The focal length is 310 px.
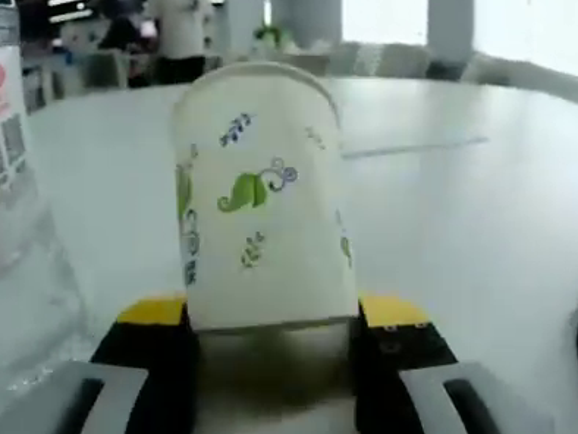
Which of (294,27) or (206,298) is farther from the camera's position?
(294,27)

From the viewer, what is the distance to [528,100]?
847mm

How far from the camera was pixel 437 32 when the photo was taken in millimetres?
2378

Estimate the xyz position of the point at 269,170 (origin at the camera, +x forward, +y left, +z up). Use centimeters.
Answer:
(9.0, 0.6, 1.3)

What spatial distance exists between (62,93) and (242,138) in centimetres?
367.6

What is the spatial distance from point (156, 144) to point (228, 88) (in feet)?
0.79

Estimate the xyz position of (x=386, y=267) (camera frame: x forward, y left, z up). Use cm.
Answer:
(15.0, -4.8, -2.6)

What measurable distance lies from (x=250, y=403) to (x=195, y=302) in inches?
1.65

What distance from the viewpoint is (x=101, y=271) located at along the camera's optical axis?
13.5cm

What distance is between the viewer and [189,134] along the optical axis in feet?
0.32

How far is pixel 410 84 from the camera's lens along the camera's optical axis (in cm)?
82.8

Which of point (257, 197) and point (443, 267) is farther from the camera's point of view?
point (443, 267)

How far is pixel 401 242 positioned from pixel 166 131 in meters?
0.30

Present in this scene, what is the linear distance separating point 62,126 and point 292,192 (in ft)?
1.55

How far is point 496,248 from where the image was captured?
157mm

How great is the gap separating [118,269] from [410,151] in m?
0.28

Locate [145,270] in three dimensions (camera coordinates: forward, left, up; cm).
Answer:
(14.1, 6.9, -2.8)

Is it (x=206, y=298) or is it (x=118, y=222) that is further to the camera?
(x=118, y=222)

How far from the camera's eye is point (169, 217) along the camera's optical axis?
7.23 inches

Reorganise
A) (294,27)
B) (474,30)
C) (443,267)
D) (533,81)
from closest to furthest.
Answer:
1. (443,267)
2. (533,81)
3. (474,30)
4. (294,27)

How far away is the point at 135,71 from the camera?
1.96 metres

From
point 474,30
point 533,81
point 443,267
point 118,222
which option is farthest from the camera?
point 474,30

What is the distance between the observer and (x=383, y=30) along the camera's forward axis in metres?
3.17
